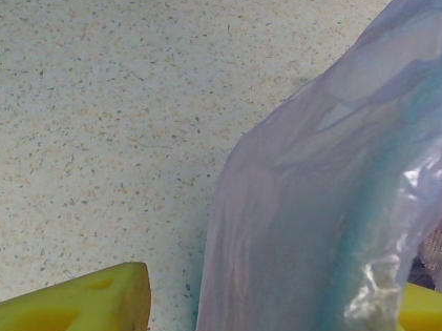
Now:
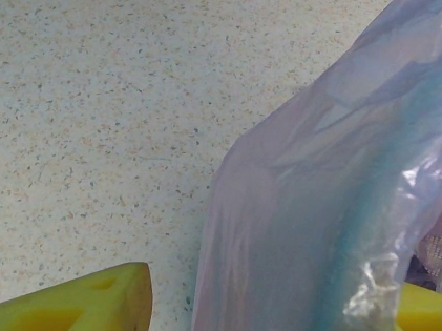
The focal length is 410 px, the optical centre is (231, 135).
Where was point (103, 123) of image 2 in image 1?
[104, 111]
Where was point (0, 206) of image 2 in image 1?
[2, 192]
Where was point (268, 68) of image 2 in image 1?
[269, 58]
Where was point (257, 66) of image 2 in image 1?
[259, 56]
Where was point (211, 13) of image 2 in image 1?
[213, 2]
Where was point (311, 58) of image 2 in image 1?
[312, 48]
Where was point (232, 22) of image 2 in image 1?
[234, 12]
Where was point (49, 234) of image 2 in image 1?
[51, 220]
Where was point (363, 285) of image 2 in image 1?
on the gripper
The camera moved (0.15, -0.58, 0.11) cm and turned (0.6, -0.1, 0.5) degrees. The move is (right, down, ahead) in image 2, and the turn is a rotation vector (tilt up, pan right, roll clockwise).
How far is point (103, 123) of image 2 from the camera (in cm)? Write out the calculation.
In image 1: (104, 111)
Lens distortion: small
Without the rotation = (104, 111) rotated by (-0.6, 0.1, -0.5) degrees = (105, 116)
Shift in y = 116 - 123 = -7 px, too small to triangulate
Estimated depth: about 34.7 cm
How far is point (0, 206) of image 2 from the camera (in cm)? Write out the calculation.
In image 1: (2, 192)
Lens distortion: small
Without the rotation = (2, 192) rotated by (-0.6, 0.1, -0.5) degrees = (3, 198)
Shift in y = 198 - 206 = -8 px, too small to triangulate
Estimated depth: about 30.8 cm
